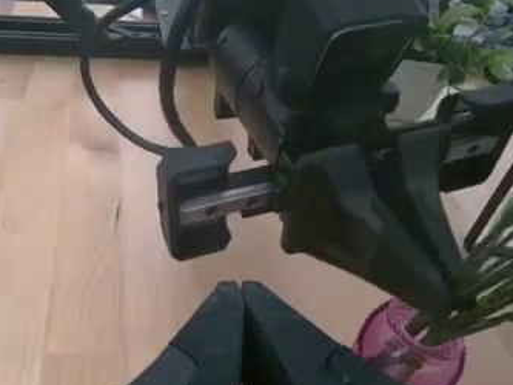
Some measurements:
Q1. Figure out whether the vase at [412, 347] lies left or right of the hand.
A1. Right.

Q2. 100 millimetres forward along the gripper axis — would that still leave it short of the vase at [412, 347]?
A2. No.

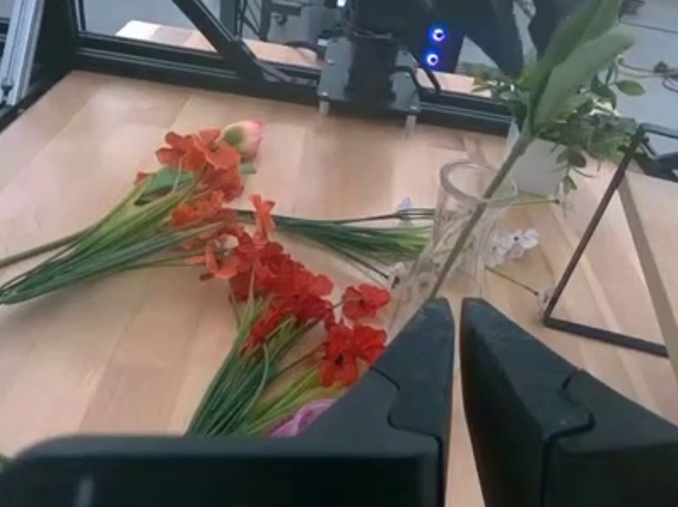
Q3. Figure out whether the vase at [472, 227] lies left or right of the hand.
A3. Right.

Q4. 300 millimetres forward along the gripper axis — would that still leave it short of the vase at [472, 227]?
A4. No.

